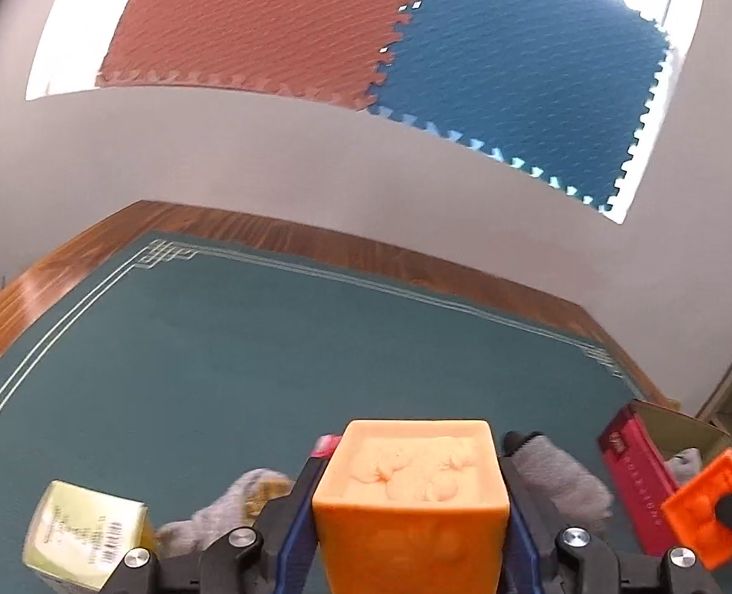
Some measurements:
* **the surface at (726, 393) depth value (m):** 0.940
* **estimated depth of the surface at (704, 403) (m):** 0.998
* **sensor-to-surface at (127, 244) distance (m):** 0.429
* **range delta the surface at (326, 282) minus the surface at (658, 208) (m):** -0.218
